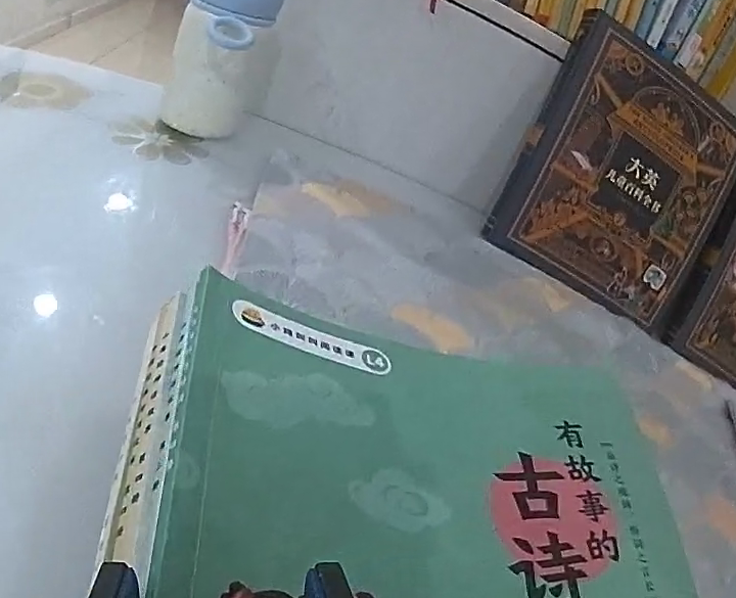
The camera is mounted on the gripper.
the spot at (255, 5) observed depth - 41.5 cm
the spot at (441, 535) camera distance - 16.4 cm
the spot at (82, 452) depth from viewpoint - 20.9 cm
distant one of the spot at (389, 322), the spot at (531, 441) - the spot at (389, 322)
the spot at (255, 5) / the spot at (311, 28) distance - 10.5 cm
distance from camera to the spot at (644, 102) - 51.2 cm
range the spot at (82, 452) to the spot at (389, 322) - 19.4 cm
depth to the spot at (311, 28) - 51.2 cm
